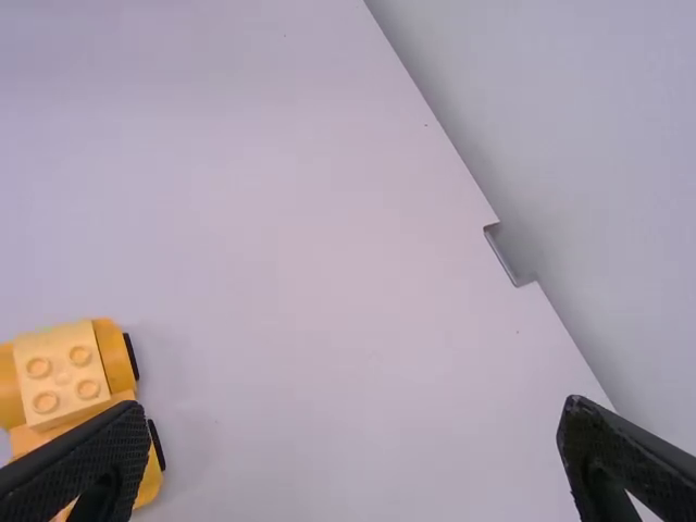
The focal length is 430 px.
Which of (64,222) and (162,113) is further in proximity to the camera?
(162,113)

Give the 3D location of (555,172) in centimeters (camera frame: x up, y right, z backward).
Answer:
(8.6, 18.9, -39.0)

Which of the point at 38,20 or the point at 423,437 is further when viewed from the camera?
the point at 38,20

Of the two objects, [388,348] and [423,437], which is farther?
[388,348]

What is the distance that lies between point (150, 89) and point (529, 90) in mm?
328

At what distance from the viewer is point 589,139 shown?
0.36 m

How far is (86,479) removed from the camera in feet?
0.24

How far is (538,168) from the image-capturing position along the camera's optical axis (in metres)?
0.40

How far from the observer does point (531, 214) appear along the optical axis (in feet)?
1.38

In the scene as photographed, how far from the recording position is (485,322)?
13.94 inches

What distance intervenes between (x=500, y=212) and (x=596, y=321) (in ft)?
0.46

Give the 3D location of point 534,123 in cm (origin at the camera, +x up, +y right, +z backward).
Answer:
(13.3, 17.3, -39.6)

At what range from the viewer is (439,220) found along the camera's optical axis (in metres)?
0.39

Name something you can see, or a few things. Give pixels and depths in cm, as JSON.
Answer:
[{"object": "car", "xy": [71, 375], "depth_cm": 19.1}]

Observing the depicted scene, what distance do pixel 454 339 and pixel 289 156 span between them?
0.20 meters

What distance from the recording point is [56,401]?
0.18m

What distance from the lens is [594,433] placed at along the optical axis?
81mm

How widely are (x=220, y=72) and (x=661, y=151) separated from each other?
358 mm
